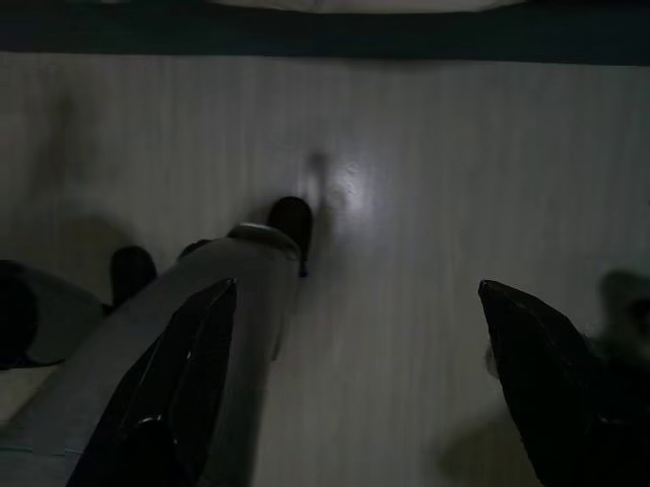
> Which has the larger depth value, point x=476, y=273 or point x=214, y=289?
point x=476, y=273
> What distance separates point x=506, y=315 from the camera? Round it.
~0.10 m
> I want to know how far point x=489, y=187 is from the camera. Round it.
~0.61 m
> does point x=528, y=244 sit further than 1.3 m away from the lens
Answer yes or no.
no
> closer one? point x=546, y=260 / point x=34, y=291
point x=34, y=291
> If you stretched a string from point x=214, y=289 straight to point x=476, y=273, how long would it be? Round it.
~0.58 m
